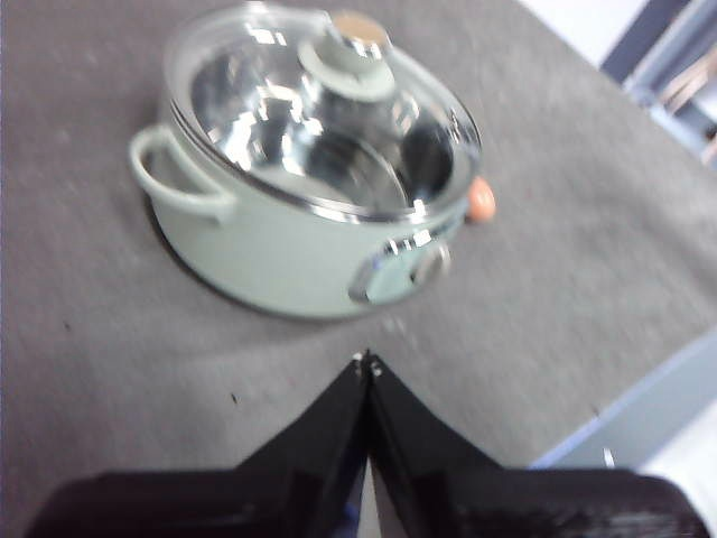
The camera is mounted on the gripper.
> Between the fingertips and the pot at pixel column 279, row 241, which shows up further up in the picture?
The pot at pixel column 279, row 241.
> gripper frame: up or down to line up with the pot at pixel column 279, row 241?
Down.
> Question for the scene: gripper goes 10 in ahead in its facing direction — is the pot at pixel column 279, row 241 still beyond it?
Nope.
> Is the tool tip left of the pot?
Nope.
